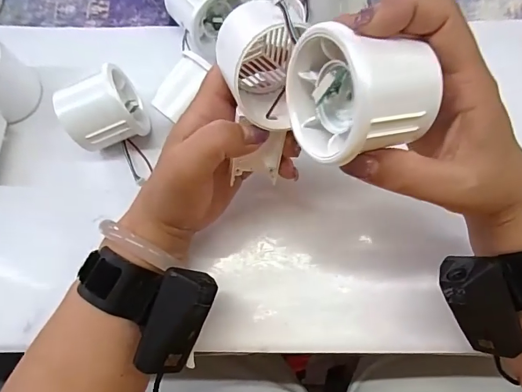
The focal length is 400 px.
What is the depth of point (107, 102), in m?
0.30
